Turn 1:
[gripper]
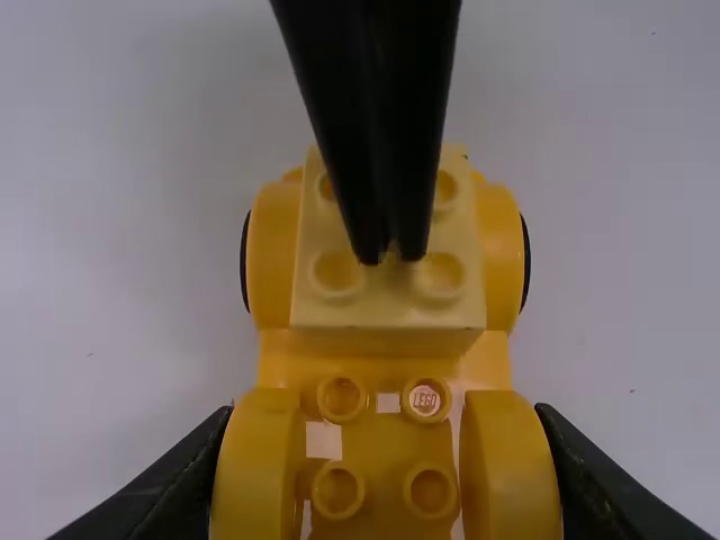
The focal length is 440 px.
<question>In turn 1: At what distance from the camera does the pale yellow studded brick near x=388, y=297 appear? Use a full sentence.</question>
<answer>The depth of the pale yellow studded brick near x=388, y=297 is 76 mm.</answer>
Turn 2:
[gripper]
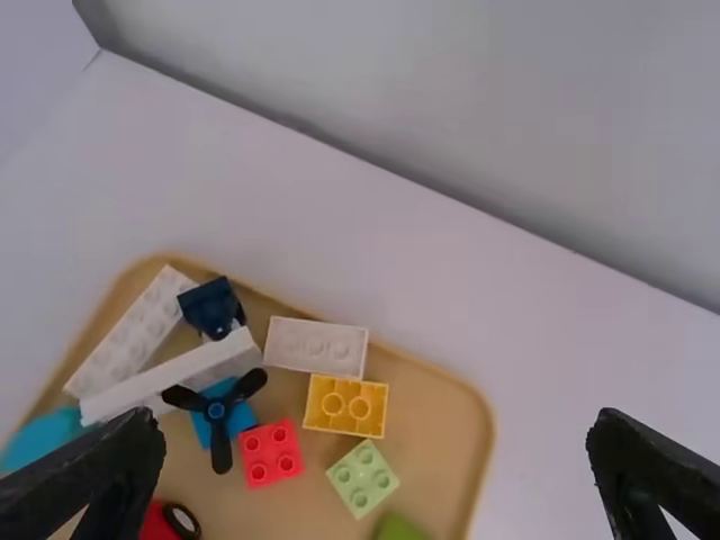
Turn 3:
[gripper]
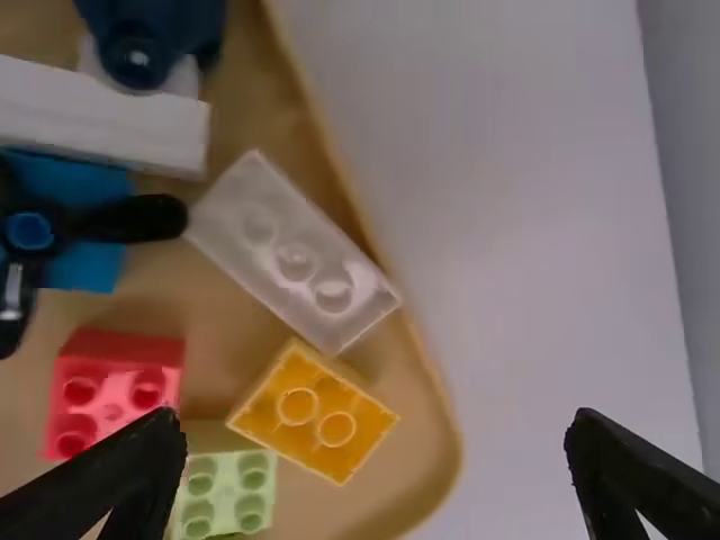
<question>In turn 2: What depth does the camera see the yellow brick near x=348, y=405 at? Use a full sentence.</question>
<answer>The yellow brick near x=348, y=405 appears at a camera distance of 266 mm.</answer>
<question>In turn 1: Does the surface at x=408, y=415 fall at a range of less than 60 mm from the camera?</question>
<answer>No</answer>
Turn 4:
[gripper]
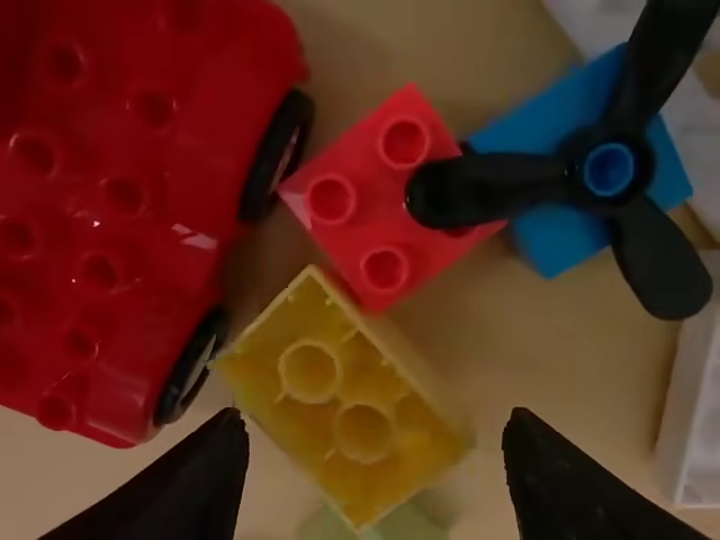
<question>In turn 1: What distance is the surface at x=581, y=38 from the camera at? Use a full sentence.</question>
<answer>The photo places the surface at x=581, y=38 at a depth of 153 mm.</answer>
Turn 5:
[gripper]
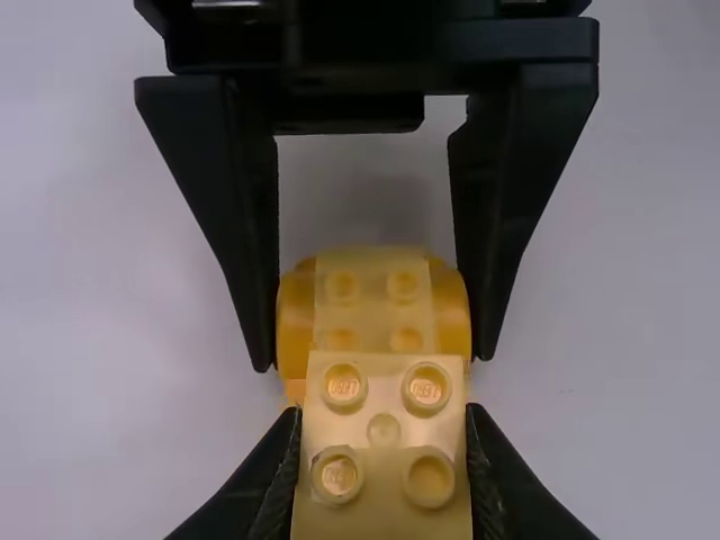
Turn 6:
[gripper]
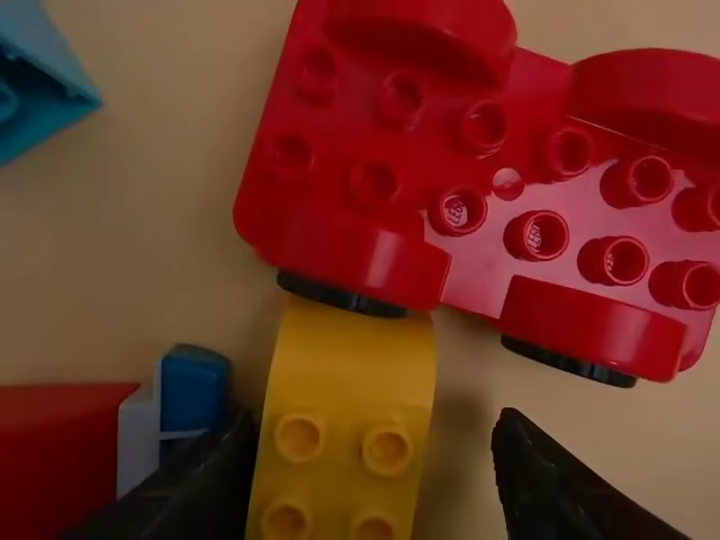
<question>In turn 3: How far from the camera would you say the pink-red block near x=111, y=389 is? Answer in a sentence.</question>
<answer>The distance between the camera and the pink-red block near x=111, y=389 comes out to 121 mm.</answer>
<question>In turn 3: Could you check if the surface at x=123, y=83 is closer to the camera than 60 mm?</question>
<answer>No</answer>
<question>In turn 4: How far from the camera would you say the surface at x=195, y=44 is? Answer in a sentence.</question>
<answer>The distance between the camera and the surface at x=195, y=44 comes out to 75 mm.</answer>
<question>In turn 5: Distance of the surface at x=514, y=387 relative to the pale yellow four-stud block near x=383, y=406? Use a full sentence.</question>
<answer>The estimated distance from the surface at x=514, y=387 to the pale yellow four-stud block near x=383, y=406 is 74 mm.</answer>
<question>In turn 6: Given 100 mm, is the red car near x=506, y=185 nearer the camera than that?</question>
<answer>Yes</answer>
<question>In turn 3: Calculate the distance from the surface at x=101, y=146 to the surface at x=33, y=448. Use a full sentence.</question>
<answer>The direct distance between the surface at x=101, y=146 and the surface at x=33, y=448 works out to 108 mm.</answer>
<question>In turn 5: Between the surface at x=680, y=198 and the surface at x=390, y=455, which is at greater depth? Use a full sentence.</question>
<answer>Comparing the surface at x=390, y=455 and the surface at x=680, y=198, the more distant object is the surface at x=680, y=198.</answer>
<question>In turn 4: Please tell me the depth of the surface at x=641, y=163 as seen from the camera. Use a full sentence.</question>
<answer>The photo places the surface at x=641, y=163 at a depth of 80 mm.</answer>
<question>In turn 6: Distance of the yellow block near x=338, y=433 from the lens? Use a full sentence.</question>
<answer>The camera sees the yellow block near x=338, y=433 at a depth of 79 mm.</answer>
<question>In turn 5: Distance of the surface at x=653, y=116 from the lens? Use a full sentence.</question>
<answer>From where the picture was taken, the surface at x=653, y=116 is about 207 mm away.</answer>
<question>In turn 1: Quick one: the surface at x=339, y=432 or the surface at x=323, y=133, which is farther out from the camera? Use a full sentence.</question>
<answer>In terms of distance to the camera, between the surface at x=323, y=133 and the surface at x=339, y=432 the larger belongs to the surface at x=339, y=432.</answer>
